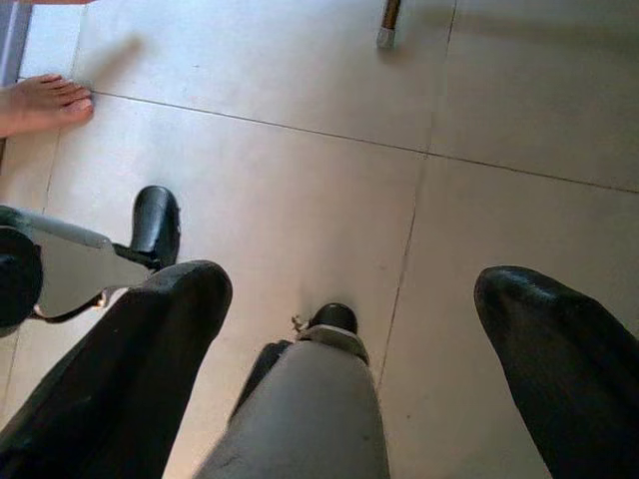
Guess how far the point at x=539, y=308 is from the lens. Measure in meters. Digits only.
0.077
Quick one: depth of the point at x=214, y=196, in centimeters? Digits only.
61.1
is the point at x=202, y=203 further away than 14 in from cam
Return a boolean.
true
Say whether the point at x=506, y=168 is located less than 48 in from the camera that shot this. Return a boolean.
true
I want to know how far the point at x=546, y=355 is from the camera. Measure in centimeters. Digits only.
7.4
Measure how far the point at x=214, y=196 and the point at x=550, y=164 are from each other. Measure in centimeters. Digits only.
49.3
